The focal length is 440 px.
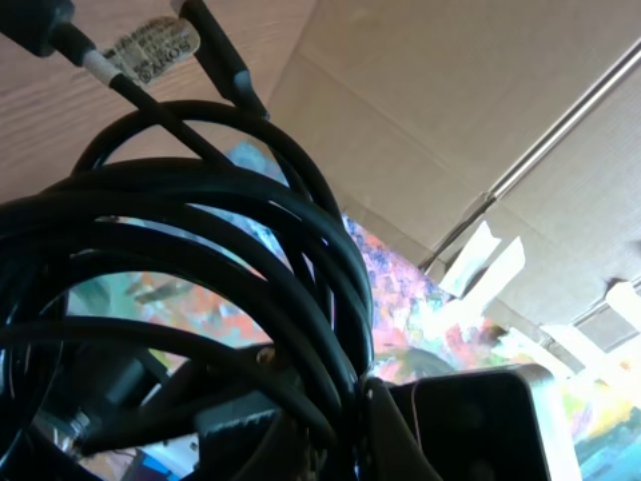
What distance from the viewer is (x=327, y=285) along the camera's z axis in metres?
0.09

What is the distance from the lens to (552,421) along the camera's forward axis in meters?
0.13

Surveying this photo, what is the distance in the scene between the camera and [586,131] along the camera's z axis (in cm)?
67.0

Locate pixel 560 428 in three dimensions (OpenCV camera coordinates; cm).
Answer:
(7.5, 5.9, 13.0)

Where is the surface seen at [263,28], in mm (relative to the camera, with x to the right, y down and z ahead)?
(-75, -282, 582)

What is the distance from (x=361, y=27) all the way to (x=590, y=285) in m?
0.64

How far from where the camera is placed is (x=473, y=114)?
71.3 centimetres

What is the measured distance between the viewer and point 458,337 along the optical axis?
3.227 ft

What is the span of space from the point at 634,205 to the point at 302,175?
81.2 centimetres

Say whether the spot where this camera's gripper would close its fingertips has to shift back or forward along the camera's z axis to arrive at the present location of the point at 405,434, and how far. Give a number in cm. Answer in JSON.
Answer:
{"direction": "back", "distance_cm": 3.0}

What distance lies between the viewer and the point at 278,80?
0.79m

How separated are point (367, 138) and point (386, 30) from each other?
0.18 m

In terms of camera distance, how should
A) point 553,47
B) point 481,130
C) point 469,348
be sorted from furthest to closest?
point 469,348 > point 481,130 > point 553,47

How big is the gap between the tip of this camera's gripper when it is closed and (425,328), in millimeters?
954

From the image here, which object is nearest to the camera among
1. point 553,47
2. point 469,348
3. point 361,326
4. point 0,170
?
point 361,326

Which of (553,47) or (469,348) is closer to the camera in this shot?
(553,47)

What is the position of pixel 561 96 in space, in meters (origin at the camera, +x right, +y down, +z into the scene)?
(0.380, -0.226, 0.656)

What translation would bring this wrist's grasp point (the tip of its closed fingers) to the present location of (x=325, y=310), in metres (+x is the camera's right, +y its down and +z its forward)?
(-0.004, -0.019, -0.002)

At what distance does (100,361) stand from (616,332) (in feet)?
3.06

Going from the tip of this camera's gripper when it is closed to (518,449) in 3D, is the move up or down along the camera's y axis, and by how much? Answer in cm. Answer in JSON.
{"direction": "down", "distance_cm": 2.8}

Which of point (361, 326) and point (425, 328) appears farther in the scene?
point (425, 328)

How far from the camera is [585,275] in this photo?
0.81m

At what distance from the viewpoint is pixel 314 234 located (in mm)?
92

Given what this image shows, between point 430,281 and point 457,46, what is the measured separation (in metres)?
0.47

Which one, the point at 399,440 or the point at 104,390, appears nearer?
the point at 399,440

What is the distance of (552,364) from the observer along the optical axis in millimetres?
947
